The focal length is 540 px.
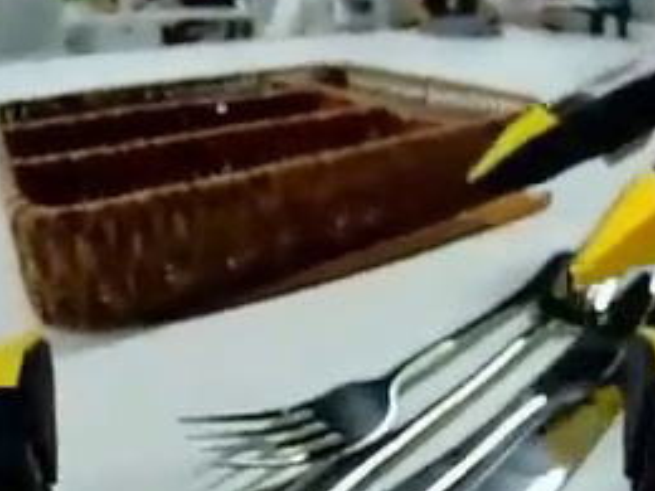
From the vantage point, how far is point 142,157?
0.901 ft

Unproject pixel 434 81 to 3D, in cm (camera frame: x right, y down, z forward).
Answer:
(9.3, -13.7, 43.7)

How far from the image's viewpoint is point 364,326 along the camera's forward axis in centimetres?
20.8

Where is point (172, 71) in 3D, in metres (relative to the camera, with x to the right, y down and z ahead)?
(-0.239, -0.260, 0.767)

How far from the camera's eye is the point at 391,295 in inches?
8.98

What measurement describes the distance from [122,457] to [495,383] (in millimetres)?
121

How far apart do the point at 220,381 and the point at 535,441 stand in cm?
10.3

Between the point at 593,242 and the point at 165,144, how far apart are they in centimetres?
21.8

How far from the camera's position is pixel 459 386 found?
0.173m

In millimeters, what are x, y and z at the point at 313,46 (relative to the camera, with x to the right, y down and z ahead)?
(-29, -425, 1093)

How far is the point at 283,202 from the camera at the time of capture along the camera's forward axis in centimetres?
23.2

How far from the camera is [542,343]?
0.635 feet

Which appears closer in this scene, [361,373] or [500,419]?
[500,419]

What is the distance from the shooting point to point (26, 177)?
9.34 inches

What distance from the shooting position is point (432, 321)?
0.210m

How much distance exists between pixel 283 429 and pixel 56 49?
233.8cm

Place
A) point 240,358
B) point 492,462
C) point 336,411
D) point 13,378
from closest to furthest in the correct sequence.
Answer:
point 13,378 → point 492,462 → point 336,411 → point 240,358

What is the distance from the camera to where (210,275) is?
221 millimetres

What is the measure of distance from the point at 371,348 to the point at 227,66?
72.1 cm

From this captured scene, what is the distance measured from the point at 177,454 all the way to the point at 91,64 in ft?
2.983

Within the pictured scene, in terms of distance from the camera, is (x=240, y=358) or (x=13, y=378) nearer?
(x=13, y=378)

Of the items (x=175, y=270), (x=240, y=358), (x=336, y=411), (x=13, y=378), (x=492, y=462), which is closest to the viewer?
(x=13, y=378)

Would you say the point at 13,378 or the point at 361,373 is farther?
the point at 361,373
